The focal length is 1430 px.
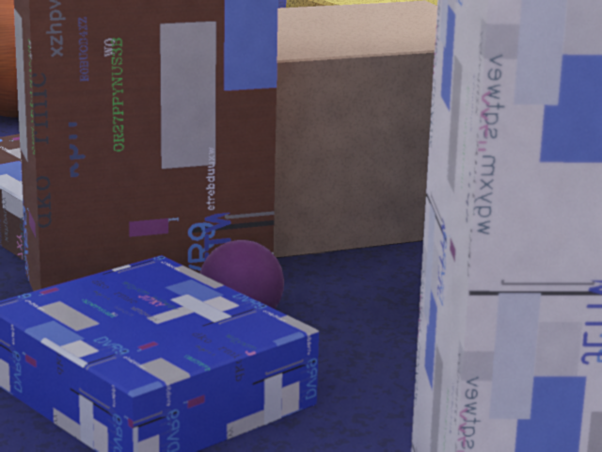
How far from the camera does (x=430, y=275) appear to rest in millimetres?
380

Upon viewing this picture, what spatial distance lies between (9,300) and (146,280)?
0.154ft

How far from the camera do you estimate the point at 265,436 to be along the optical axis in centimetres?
44.1

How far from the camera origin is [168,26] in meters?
0.504

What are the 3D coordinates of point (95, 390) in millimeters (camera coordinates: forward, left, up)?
(421, 60, -48)

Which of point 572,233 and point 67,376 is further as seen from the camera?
point 67,376

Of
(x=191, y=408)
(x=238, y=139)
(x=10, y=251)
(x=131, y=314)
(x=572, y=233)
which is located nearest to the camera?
(x=572, y=233)

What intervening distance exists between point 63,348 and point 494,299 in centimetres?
16.1

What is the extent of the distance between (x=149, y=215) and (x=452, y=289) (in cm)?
20.5

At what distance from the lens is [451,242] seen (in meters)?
0.347

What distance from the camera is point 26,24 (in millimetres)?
496

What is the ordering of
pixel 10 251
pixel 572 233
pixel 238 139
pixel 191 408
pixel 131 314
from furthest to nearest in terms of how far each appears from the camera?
pixel 10 251 > pixel 238 139 > pixel 131 314 > pixel 191 408 > pixel 572 233

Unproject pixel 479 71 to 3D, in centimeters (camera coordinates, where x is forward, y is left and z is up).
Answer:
(31.0, -3.9, 3.4)

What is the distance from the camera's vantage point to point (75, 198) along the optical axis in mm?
514

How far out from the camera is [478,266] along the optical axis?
0.321m

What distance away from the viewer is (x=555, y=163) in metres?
0.313

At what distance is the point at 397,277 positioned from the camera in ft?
1.858

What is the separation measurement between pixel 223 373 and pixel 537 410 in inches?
4.83

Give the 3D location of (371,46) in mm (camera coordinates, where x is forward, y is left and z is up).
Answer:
(579, -28, 72)

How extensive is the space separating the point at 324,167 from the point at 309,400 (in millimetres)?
142

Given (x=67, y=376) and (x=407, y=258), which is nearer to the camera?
(x=67, y=376)

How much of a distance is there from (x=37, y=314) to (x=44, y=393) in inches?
1.05
